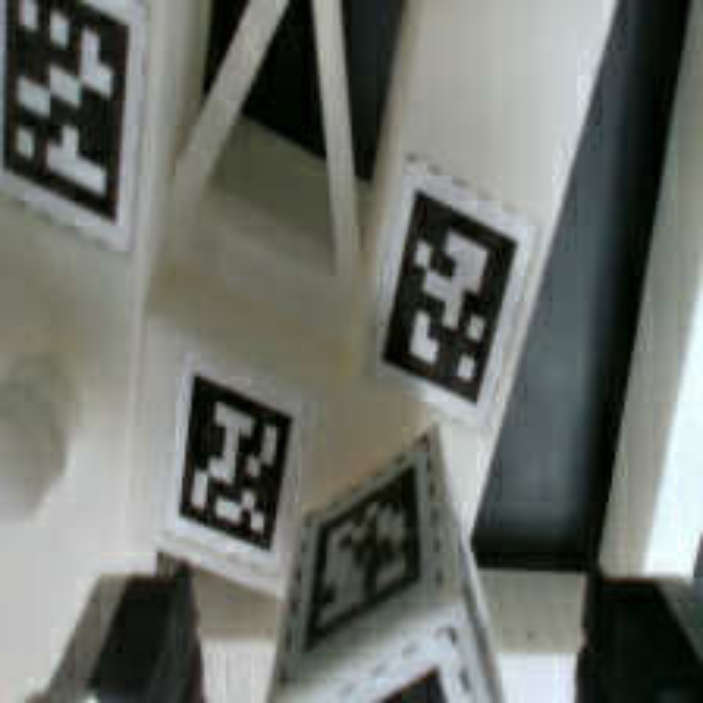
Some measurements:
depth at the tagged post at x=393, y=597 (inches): 2.9
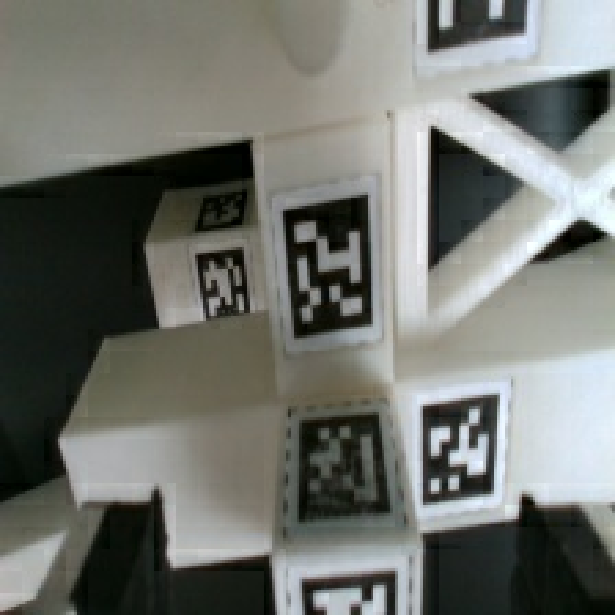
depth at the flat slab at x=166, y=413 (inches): 4.5
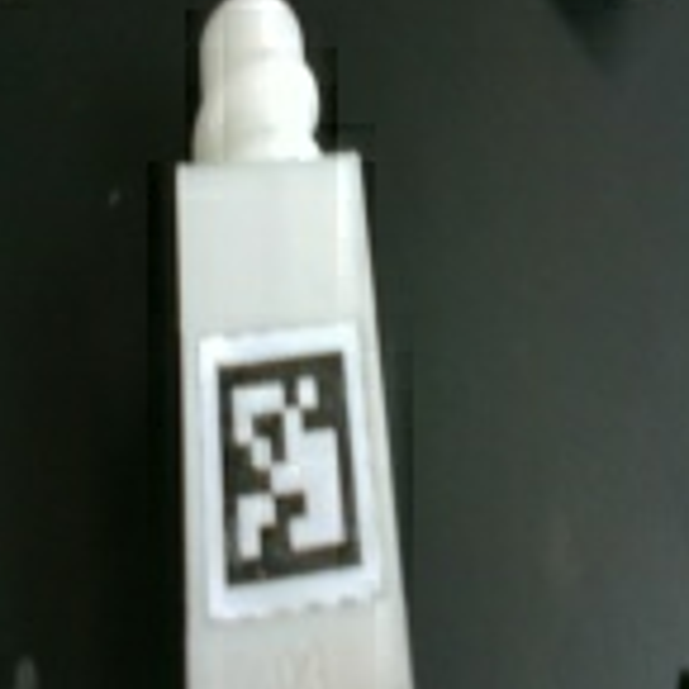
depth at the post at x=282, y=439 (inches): 4.3
